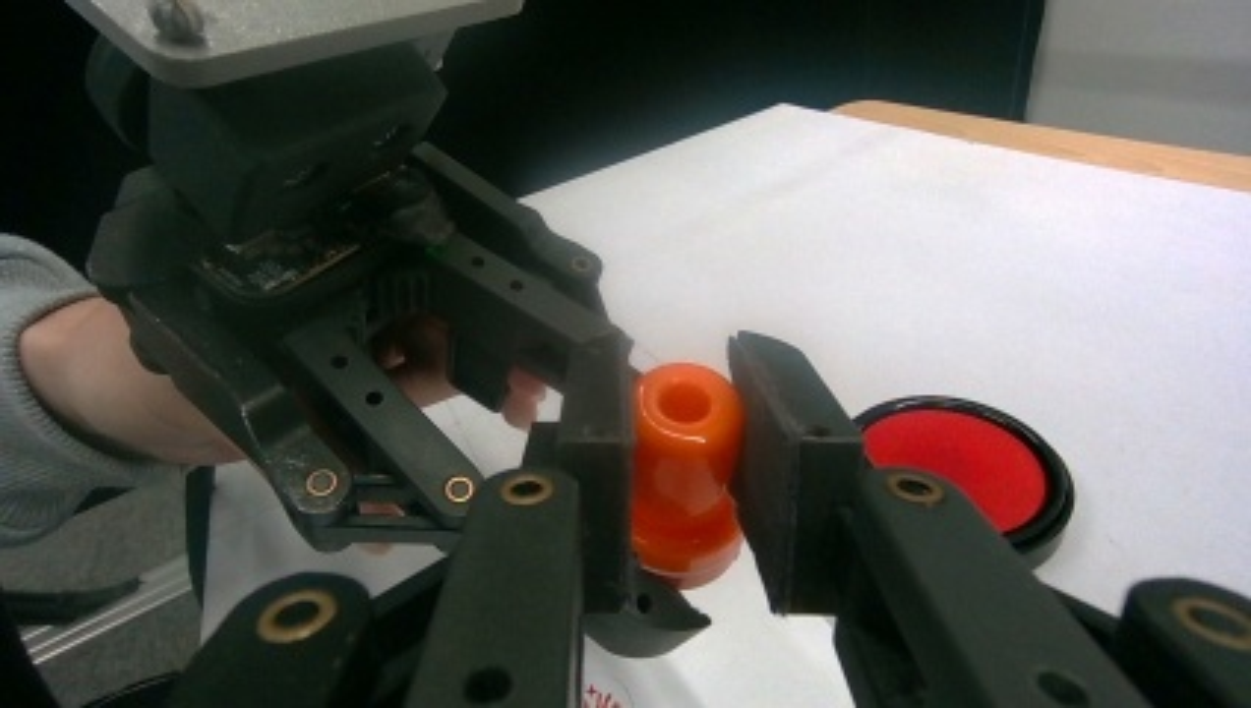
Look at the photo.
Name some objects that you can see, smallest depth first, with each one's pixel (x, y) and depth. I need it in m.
red ink pad: [1007, 470]; 0.195 m
white paper sheet: [1107, 314]; 0.265 m

